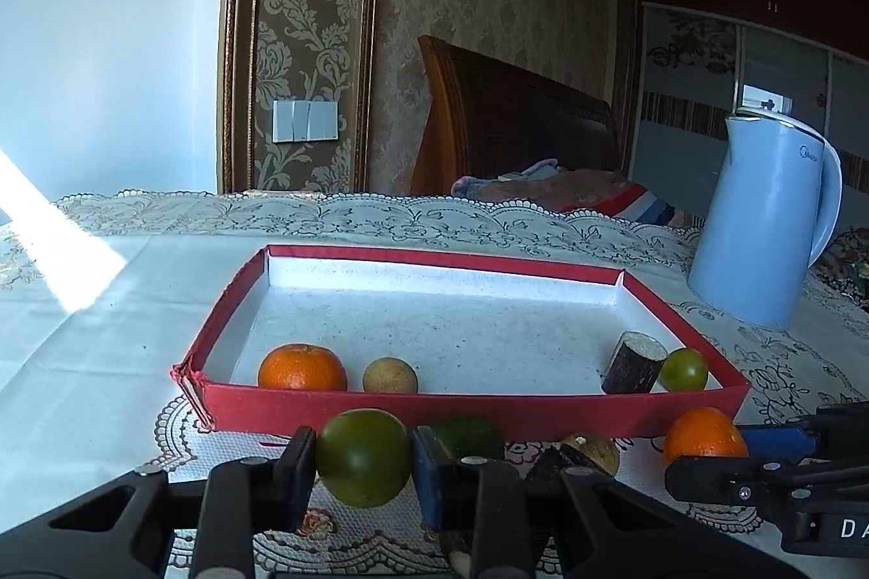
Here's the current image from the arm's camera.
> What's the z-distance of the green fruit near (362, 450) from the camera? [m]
0.143 m
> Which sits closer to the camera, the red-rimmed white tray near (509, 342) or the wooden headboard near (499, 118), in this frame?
the red-rimmed white tray
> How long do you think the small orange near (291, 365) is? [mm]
40 mm
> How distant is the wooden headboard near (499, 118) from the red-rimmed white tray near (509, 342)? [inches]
51.4 in
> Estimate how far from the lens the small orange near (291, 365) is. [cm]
22.3 cm
